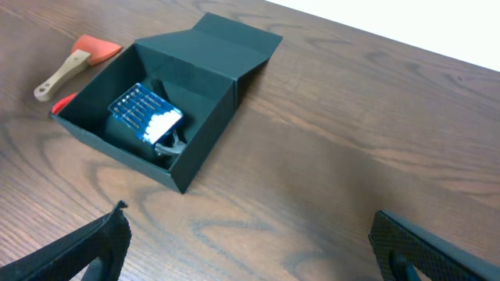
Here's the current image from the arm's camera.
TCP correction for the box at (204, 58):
7.8 centimeters left; 1.6 centimeters up
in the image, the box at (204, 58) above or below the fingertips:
above
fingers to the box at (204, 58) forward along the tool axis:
38.7 centimeters
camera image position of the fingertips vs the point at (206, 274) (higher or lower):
higher
